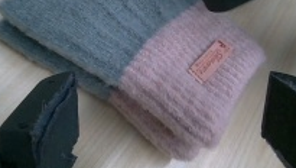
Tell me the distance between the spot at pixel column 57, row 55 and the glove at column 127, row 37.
3.7 cm

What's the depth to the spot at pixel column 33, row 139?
6.9 cm

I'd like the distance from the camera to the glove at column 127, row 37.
16.4 cm

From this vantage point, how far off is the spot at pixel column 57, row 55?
15.3 cm

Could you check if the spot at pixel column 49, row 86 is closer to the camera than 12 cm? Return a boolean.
true

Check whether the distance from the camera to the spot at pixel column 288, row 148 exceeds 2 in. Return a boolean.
true

